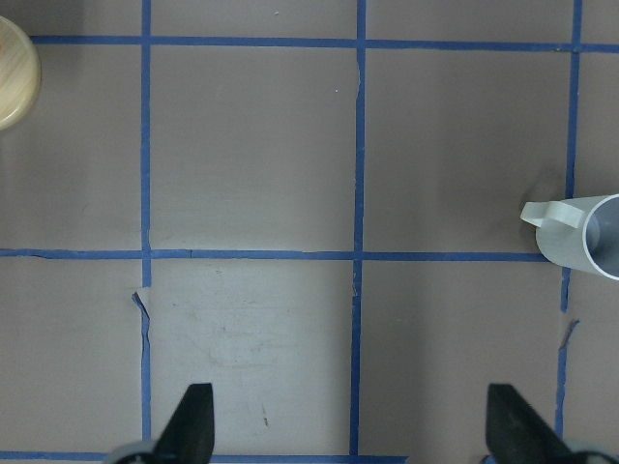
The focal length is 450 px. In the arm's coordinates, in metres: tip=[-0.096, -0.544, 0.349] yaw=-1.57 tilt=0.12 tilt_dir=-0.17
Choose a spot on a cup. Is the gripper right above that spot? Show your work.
Cup: at (576, 234)
Where the gripper would land: (319, 285)
Error right in the image ≈ 0.241 m
Error up in the image ≈ 0.054 m
Image right, in the arm's axes = (cos(yaw), sin(yaw)) = (cos(-1.57), sin(-1.57)) = (0.001, -1.000)
Image up, in the arm's axes = (-sin(yaw), cos(yaw)) = (1.000, 0.001)
Move = error right · image right + error up · image up = 0.241 · (0.001, -1.000) + 0.054 · (1.000, 0.001) = (0.054, -0.241) m
Goal = tip + move = (-0.096, -0.544) + (0.054, -0.241) = (-0.042, -0.785) m
Distance to move = √(0.054² + (-0.241)²) = 0.247 m
Lined up (within 0.02 m)? 0.247 ≥ 0.02, so no
